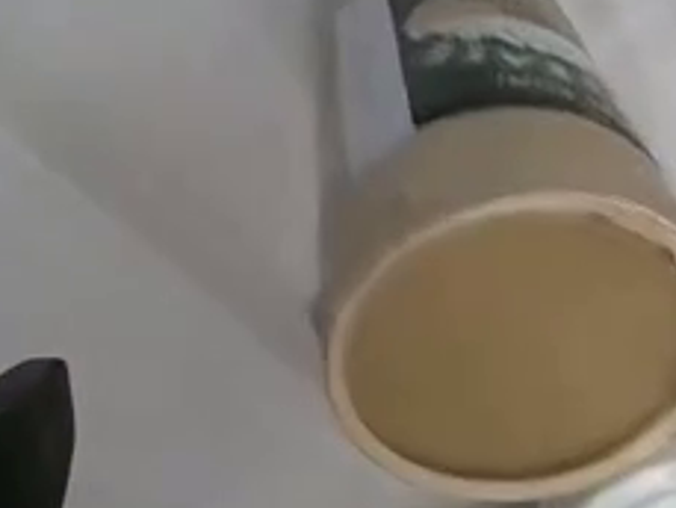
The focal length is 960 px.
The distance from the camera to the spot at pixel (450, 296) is 13.9cm.
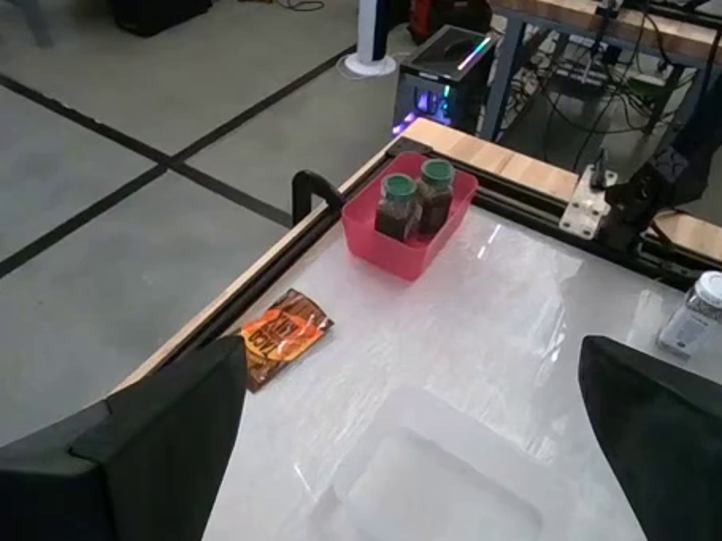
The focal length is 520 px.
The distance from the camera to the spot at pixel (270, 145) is 241.8cm.
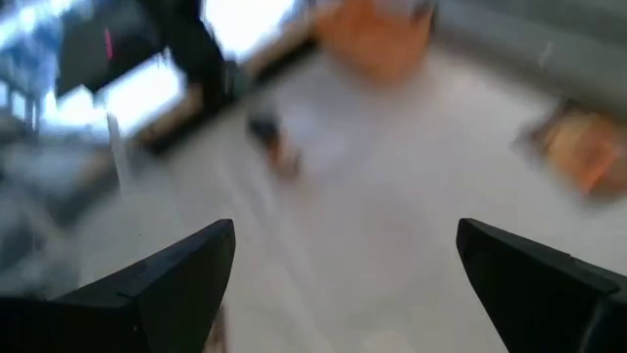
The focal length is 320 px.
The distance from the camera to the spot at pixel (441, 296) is 34.0cm.
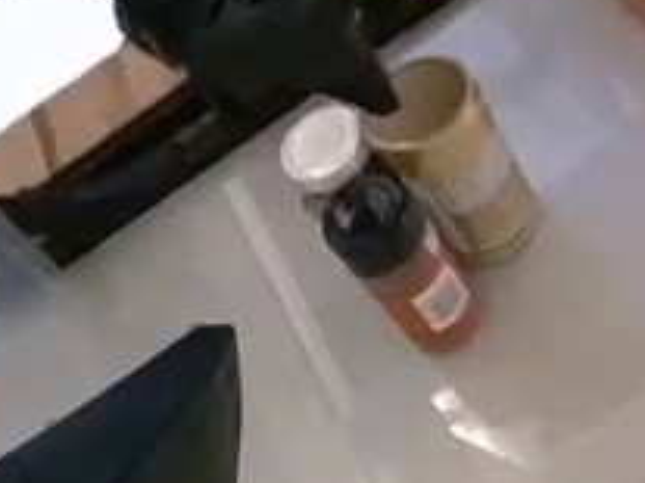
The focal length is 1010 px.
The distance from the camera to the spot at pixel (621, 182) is 54.1cm.
